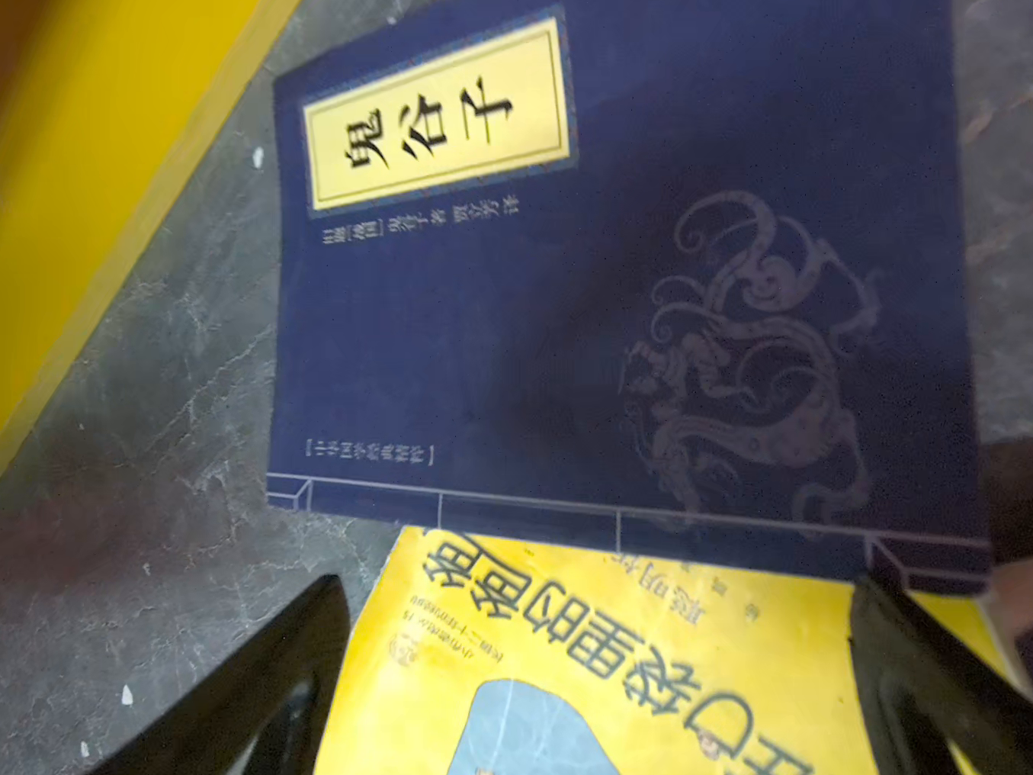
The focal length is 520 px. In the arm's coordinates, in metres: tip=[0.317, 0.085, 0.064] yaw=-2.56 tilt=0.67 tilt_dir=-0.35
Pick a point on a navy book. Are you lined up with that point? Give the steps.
Navy book: at (620, 268)
Where the gripper would land, going straight down: (628, 561)
Gap right in the picture ≈ -0.001 m
Gap up in the picture ≈ 0.062 m
Picture right, in the arm's axes = (cos(yaw), sin(yaw)) = (cos(-2.56), sin(-2.56)) = (-0.836, -0.549)
Picture up, in the arm's axes = (-sin(yaw), cos(yaw)) = (0.549, -0.836)
Move = gap right · picture right + gap up · picture up = -0.001 · (-0.836, -0.549) + 0.062 · (0.549, -0.836) = (0.035, -0.051) m
Goal = tip + move = (0.317, 0.085) + (0.035, -0.051) = (0.352, 0.034) m
Length of the move = √(0.035² + (-0.051)²) = 0.062 m
Lined up (within 0.02 m)? 0.062 ≥ 0.02, so no
